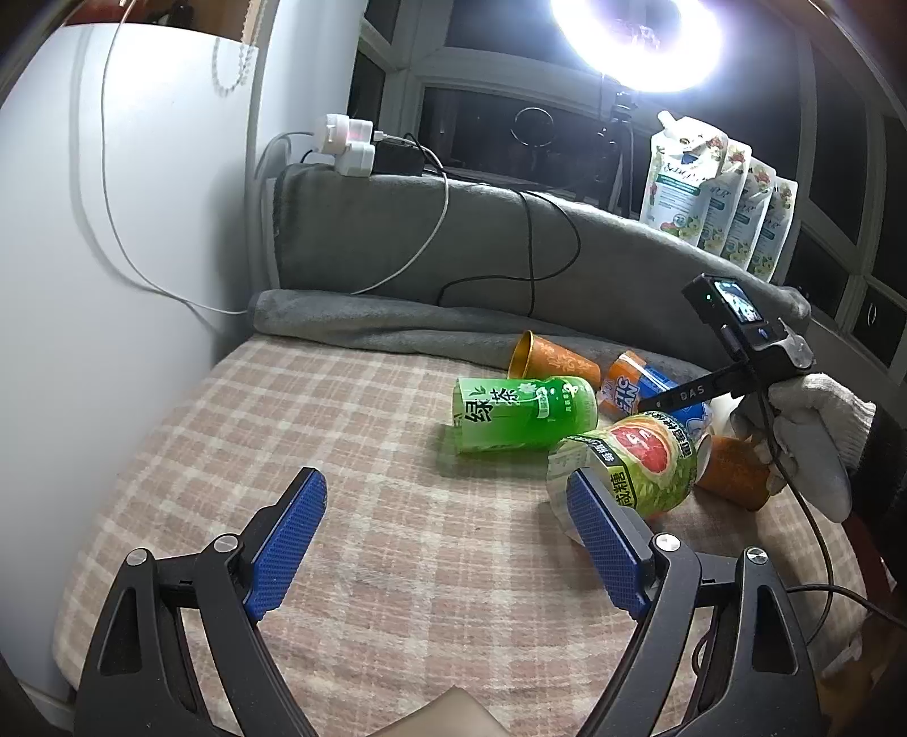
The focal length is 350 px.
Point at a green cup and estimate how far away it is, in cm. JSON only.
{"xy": [496, 413], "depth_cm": 26.1}
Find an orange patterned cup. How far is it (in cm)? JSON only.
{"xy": [537, 356], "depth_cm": 31.9}
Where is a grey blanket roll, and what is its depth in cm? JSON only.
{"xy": [344, 234], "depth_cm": 38.5}
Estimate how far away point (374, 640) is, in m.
0.150
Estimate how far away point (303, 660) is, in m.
0.130
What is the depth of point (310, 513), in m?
0.098
